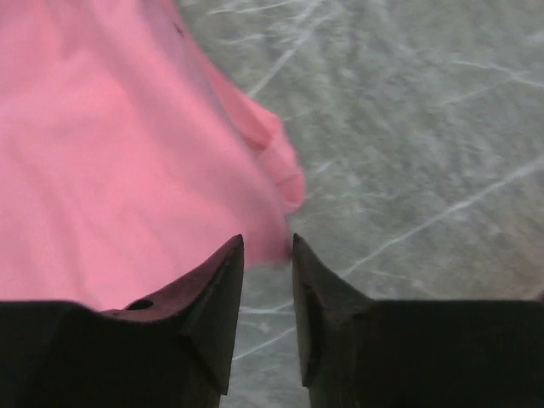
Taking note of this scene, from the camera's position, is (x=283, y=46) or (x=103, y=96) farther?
(x=283, y=46)

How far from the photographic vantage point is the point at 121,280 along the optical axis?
0.193 meters

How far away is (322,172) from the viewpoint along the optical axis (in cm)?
21.8

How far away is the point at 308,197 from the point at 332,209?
19mm

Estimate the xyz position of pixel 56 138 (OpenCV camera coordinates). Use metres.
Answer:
(-0.115, -0.033, 0.172)

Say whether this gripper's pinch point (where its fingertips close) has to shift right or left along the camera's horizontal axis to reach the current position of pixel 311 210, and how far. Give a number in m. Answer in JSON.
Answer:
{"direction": "right", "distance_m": 0.027}

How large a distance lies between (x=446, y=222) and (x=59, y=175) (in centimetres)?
25.6

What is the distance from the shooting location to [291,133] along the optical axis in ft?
0.680

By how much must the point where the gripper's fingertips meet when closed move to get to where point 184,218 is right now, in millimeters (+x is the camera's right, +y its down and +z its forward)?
(-47, -10, 39)

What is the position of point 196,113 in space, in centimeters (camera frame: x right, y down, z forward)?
(-4.2, -4.6, 17.3)

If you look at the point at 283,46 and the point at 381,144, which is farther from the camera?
the point at 381,144

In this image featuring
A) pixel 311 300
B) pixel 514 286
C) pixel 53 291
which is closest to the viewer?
pixel 311 300

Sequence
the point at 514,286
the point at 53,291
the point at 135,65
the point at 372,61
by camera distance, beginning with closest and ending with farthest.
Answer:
the point at 135,65, the point at 53,291, the point at 372,61, the point at 514,286

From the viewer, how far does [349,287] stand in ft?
0.289

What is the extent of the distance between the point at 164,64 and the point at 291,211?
110 millimetres

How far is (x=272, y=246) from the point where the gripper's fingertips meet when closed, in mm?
55

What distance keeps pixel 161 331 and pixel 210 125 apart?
0.140 meters

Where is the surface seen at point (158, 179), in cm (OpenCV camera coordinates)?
(-6.6, -1.2, 18.3)

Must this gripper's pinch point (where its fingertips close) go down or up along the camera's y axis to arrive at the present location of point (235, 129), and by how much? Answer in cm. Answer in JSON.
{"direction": "up", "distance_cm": 5.8}

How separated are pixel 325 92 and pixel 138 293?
167 millimetres

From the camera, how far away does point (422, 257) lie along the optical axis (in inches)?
9.92

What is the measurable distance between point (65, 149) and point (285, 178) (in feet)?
0.398

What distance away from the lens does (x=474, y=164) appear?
0.248 metres

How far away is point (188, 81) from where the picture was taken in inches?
6.73

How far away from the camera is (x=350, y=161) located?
0.221 m

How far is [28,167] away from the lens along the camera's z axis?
17.2cm

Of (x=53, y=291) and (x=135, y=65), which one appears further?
(x=53, y=291)
